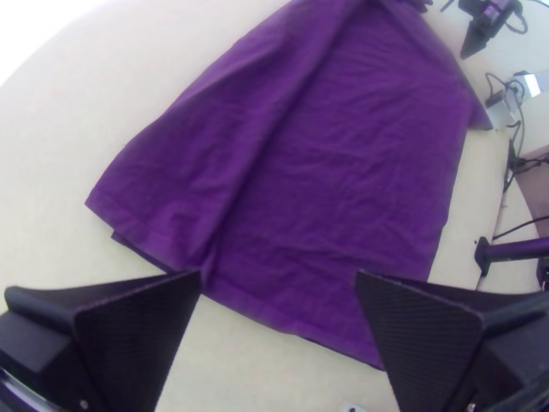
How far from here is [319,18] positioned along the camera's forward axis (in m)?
0.307

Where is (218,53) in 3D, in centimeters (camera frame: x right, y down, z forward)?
(-6.9, -18.7, 28.0)

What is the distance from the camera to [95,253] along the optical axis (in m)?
0.205

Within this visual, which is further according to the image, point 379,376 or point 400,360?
point 379,376

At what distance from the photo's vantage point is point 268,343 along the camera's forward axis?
0.744 feet

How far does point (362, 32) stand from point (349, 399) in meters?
0.520

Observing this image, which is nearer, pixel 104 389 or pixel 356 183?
pixel 104 389

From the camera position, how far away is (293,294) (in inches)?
9.45

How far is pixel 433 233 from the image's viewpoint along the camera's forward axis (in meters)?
0.293

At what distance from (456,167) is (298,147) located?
261 mm

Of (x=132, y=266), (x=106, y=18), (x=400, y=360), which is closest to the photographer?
(x=400, y=360)

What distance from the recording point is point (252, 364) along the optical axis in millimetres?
218

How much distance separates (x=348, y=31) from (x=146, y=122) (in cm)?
32.5

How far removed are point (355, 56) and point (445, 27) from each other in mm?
454

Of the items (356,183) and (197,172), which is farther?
(356,183)

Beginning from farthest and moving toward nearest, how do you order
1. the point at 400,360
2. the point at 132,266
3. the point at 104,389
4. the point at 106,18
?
the point at 106,18 → the point at 132,266 → the point at 400,360 → the point at 104,389

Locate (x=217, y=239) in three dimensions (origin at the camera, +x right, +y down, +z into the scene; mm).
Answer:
(-51, 30, 231)

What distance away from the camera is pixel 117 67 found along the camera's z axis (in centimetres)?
24.6

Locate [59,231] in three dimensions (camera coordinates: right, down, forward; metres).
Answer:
(-0.216, 0.024, 0.199)

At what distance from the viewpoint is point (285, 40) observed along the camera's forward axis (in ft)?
0.940

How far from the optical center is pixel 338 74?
0.308m

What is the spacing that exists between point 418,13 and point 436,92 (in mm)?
259

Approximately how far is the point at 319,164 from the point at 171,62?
8.40 inches
